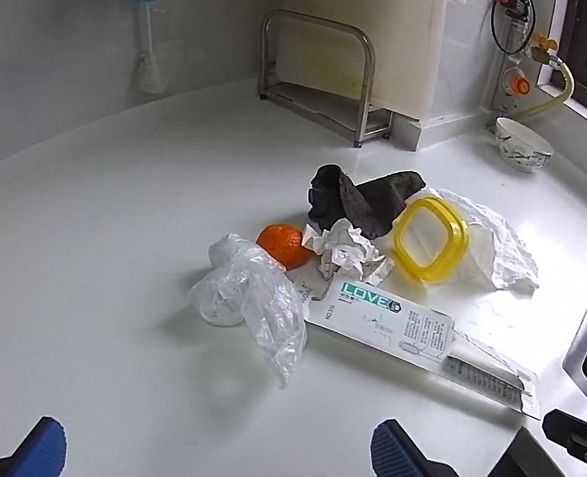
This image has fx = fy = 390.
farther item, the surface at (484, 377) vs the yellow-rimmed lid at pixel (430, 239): The yellow-rimmed lid at pixel (430, 239)
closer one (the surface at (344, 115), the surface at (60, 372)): The surface at (60, 372)
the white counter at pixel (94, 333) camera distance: 26.3 centimeters
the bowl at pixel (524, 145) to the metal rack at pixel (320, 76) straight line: 34.6 centimeters
